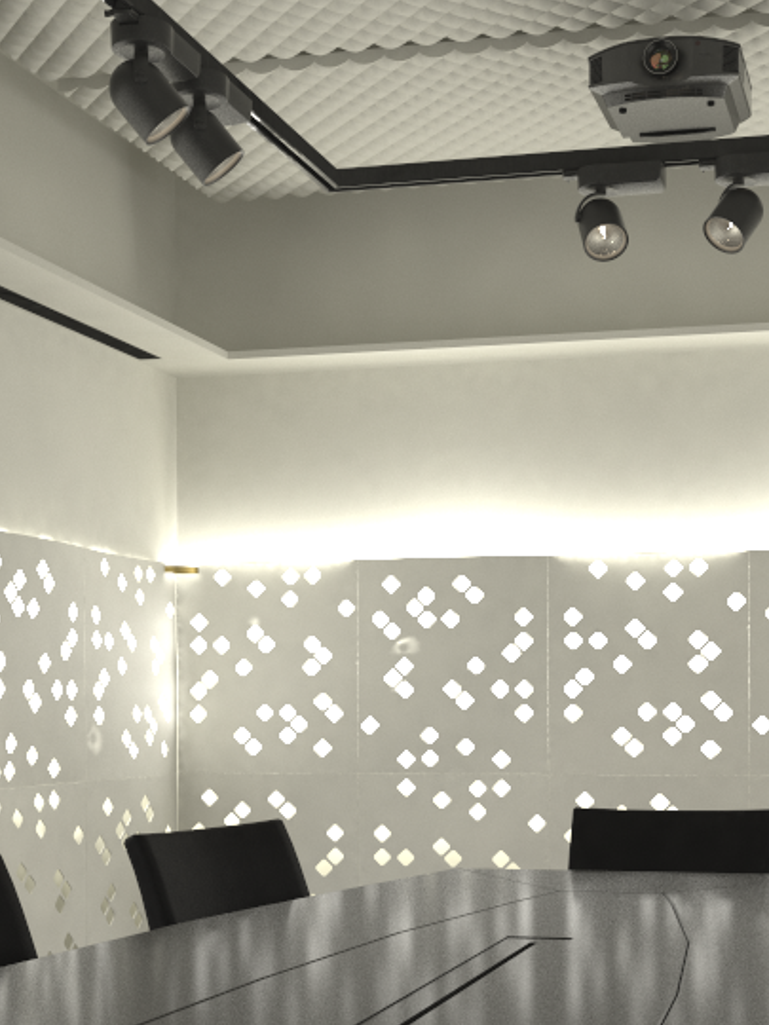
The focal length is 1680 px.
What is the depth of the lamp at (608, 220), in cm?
343.1
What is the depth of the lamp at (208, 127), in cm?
294.2
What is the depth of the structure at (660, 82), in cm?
372.8
